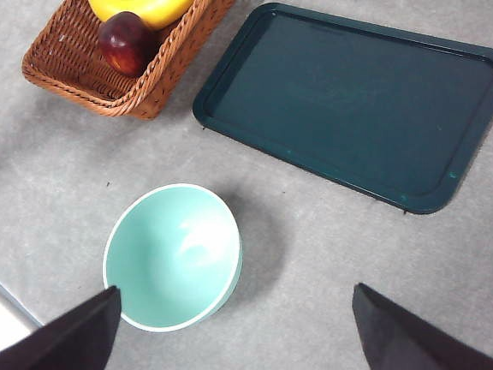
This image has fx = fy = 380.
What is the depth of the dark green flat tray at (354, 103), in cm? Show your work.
Real size ≈ 27.3 cm
Edges: (232, 39), (482, 143)
Size in pixels = √((482 - 232)² + (143 - 39)²) = 271 px
Depth = focal length × real size / size in pixels = 380 × 27.3 / 271 = 38.3 cm
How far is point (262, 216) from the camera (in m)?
0.355
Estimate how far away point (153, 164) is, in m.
0.416
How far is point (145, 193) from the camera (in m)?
0.407
